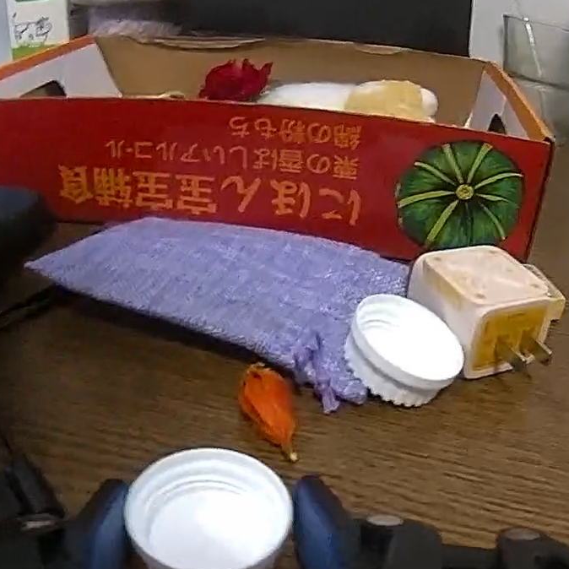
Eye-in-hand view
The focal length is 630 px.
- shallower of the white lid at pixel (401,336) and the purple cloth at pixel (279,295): the white lid
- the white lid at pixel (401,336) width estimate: 0.040 metres
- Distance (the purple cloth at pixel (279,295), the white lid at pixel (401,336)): 0.053 metres
